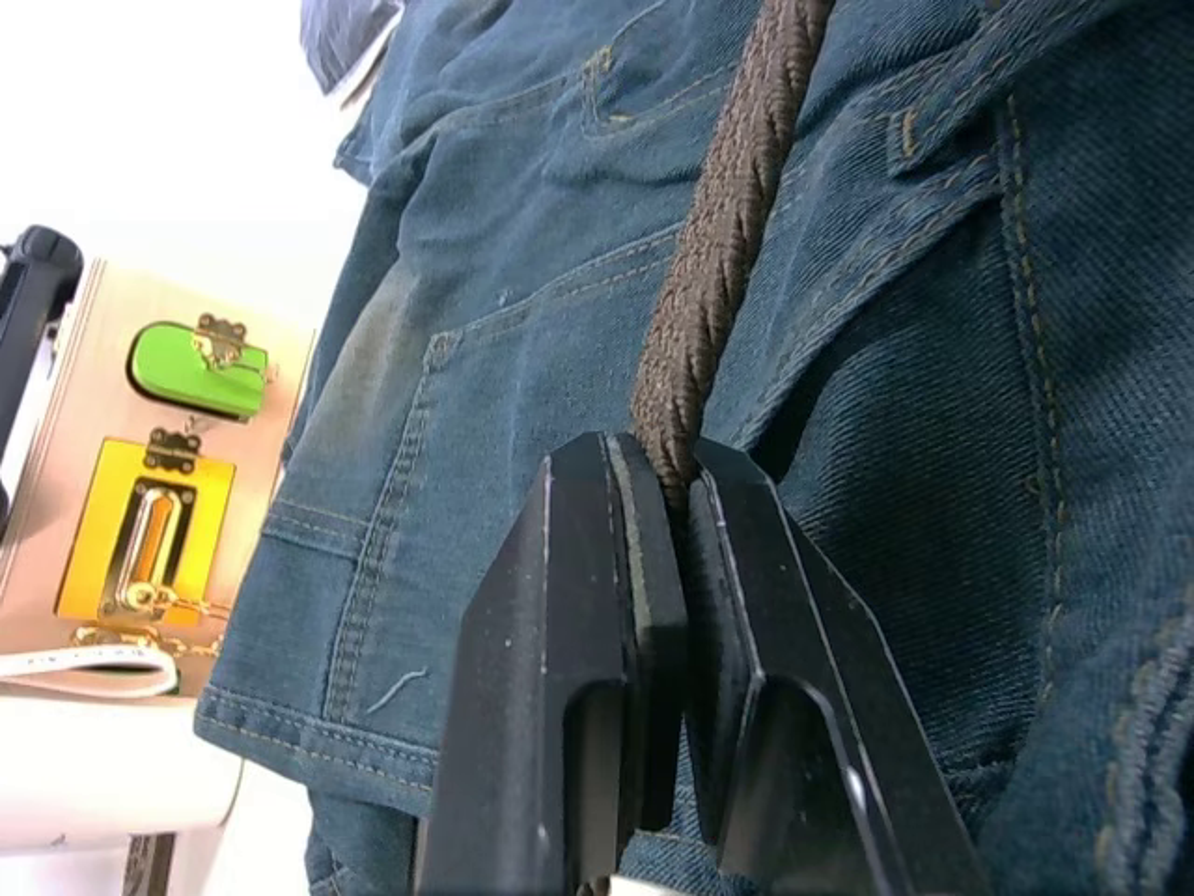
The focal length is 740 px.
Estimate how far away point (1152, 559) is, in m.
0.086
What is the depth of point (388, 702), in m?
0.199
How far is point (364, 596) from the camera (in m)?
0.223
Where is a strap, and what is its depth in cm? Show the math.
Position in the image: (114, 671)
Edge pixels: (89, 646), (89, 695)
Size in the image = 695 - 646 = 49 px
Actual size: about 2.7 cm
Distance from the camera = focal length * actual size / size in the image = 740 * 2.7 / 49 = 40.8 cm
